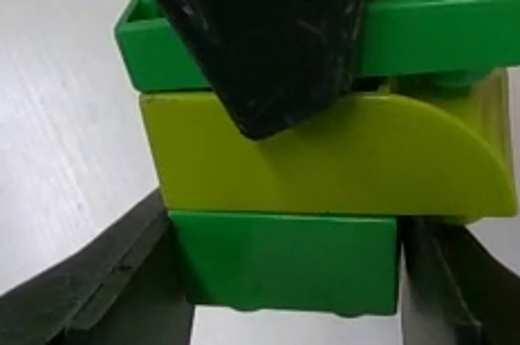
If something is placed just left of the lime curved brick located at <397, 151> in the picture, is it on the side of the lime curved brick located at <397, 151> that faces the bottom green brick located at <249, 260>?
yes
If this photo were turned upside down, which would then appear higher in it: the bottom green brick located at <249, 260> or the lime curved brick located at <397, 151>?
the bottom green brick
